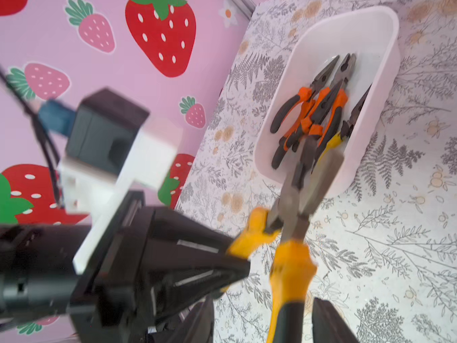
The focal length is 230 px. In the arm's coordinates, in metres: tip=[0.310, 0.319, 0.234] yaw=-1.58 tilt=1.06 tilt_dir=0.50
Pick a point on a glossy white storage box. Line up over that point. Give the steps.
Glossy white storage box: at (360, 32)
Where the gripper would land: (270, 315)
Error right in the picture ~ 0.030 m
Error up in the picture ~ 0.340 m
Picture right, in the arm's axes = (cos(yaw), sin(yaw)) = (cos(-1.58), sin(-1.58)) = (-0.009, -1.000)
Picture up, in the arm's axes = (-sin(yaw), cos(yaw)) = (1.000, -0.009)
Move = error right * picture right + error up * picture up = 0.030 * (-0.009, -1.000) + 0.340 * (1.000, -0.009) = (0.340, -0.033) m
Target = tip + move = (0.310, 0.319) + (0.340, -0.033) = (0.650, 0.286) m
Length of the move = sqrt(0.340**2 + (-0.033)**2) = 0.342 m
Already lined up (within 0.02 m)? 0.342 >= 0.02, so no
